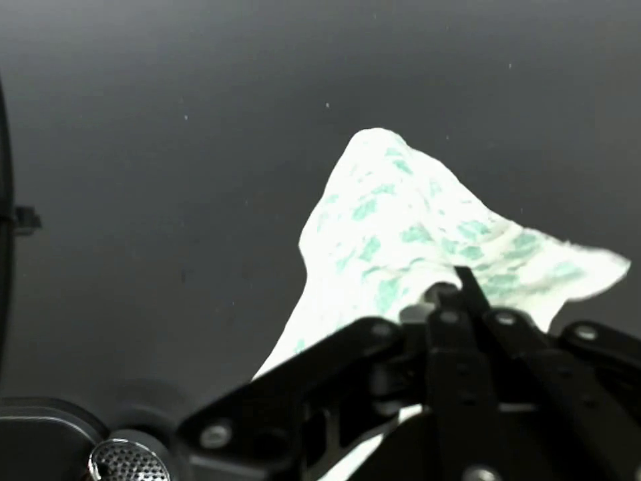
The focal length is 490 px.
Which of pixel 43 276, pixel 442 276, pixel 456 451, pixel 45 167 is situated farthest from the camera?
pixel 43 276

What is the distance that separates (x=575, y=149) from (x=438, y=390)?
35.3cm

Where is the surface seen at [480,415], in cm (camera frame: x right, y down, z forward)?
(2.8, 3.0, 8.3)

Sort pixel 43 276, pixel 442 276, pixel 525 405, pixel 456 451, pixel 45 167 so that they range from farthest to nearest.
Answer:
pixel 43 276, pixel 45 167, pixel 442 276, pixel 525 405, pixel 456 451

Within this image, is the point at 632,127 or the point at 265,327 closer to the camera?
the point at 632,127

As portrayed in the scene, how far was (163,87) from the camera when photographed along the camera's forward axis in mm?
413

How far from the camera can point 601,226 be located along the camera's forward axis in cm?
39.4

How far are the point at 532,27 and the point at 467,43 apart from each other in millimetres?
48

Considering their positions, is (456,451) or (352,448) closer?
(456,451)

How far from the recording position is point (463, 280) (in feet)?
0.497

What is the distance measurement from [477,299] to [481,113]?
0.280 meters

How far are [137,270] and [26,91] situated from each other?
0.576ft

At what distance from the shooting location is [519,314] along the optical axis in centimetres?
12.6

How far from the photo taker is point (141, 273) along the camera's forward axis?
484mm

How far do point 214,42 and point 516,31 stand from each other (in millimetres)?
231

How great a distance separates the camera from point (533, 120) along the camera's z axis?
0.374 meters

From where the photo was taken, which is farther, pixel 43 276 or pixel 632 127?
pixel 43 276

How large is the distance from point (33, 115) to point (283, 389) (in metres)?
0.436

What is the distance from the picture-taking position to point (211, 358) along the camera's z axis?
0.510 metres

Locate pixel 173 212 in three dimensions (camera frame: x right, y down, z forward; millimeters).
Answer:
(-131, -25, 453)

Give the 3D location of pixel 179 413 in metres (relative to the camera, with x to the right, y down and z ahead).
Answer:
(-0.152, 0.187, 0.546)

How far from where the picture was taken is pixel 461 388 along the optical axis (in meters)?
0.090

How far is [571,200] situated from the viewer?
0.391m
